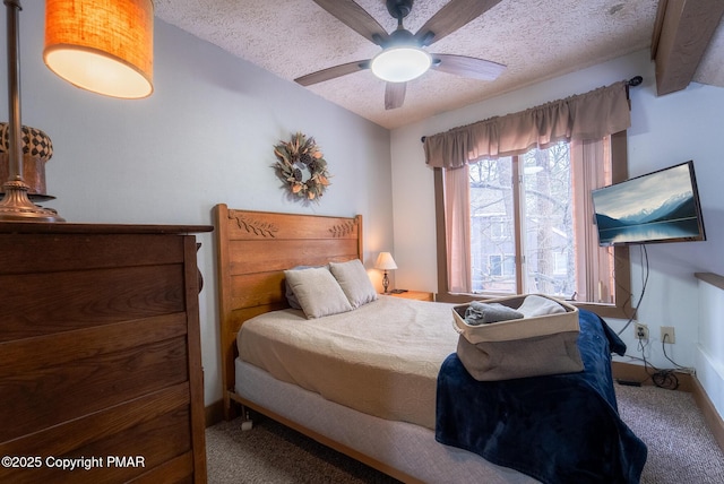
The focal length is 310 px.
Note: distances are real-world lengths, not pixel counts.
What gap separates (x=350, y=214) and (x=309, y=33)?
172cm

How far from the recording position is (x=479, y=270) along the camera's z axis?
343 cm

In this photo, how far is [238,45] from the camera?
2314 mm

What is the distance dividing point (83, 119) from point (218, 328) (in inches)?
58.9

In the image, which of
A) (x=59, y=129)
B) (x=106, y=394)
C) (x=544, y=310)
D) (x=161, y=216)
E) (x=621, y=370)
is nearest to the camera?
(x=106, y=394)

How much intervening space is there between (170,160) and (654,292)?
376 cm

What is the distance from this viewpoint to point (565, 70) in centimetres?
279

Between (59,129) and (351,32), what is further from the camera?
(351,32)

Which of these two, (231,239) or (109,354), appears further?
(231,239)

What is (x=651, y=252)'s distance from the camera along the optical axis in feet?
8.09

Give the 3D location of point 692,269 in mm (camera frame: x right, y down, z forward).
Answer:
(2509, 210, 2334)

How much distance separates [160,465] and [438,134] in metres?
3.58

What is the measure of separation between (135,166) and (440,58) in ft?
6.59

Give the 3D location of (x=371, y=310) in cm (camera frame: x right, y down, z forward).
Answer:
(8, 55, 246)

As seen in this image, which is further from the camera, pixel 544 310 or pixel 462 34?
pixel 462 34

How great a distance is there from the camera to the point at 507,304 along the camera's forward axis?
5.60 feet

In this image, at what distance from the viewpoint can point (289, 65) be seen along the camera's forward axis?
2.56 m

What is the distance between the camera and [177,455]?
0.87 m

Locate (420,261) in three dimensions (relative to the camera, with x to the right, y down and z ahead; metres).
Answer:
(0.72, 0.25, 3.82)

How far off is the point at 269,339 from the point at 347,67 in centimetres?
182

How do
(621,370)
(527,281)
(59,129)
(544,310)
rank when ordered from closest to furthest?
(544,310) → (59,129) → (621,370) → (527,281)

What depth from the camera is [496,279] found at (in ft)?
10.9

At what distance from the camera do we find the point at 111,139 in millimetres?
1803
